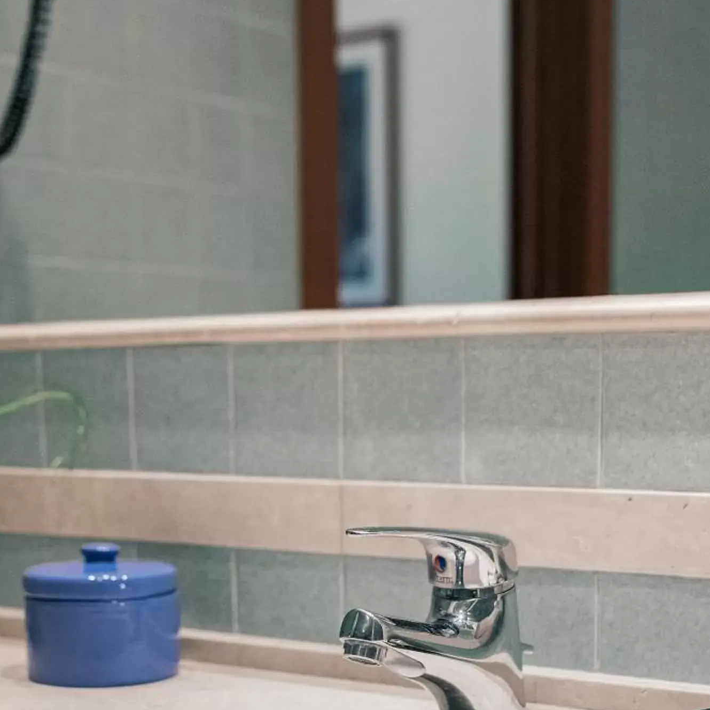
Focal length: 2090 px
How broad is the blue ceramic jar? (in centimetres) No need to be exact. Write numbers in words.
Answer:
Nine centimetres.
What is the maximum extent of the blue jar lid? (in centimetres) No need to be exact. Write numbers in words.
Answer:
Nine centimetres.
